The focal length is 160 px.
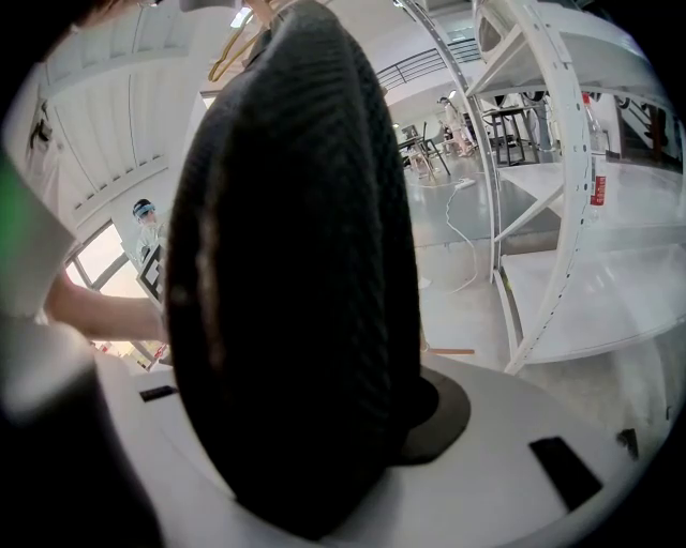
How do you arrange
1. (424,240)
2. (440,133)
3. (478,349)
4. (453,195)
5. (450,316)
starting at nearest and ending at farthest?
(478,349) → (450,316) → (424,240) → (453,195) → (440,133)

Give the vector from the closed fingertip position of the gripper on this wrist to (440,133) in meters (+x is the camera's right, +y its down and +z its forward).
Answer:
(1.515, -2.186, 1.756)

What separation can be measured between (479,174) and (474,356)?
2.21 m

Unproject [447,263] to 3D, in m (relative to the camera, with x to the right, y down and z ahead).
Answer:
(0.664, -0.031, 0.934)

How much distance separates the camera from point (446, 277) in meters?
0.98

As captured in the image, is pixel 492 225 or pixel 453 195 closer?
pixel 492 225

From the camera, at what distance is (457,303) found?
841 mm

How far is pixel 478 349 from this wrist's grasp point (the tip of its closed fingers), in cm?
87.4

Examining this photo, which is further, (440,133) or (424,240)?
(440,133)

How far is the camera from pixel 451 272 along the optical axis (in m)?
0.94

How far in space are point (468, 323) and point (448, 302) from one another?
0.19 metres

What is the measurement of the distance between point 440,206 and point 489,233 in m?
0.77

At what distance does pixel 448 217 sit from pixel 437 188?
1.05 meters

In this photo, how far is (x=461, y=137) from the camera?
2884 mm

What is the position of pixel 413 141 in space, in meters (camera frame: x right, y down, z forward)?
(1.198, -2.201, 2.244)

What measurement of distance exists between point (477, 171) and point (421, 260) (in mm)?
1982

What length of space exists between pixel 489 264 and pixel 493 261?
0.181 feet

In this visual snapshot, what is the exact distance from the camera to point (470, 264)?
0.84m

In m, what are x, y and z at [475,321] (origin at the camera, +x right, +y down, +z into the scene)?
(0.699, 0.283, 0.698)

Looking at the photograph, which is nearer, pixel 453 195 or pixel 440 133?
pixel 453 195

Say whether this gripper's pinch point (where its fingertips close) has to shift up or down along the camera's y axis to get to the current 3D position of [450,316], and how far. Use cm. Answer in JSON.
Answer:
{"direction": "down", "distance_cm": 22.0}

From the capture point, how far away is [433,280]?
1060 millimetres

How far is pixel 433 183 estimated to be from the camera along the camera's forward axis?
2090mm

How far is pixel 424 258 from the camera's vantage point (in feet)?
3.33

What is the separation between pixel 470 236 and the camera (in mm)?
814

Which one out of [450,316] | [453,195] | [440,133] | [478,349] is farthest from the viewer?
[440,133]
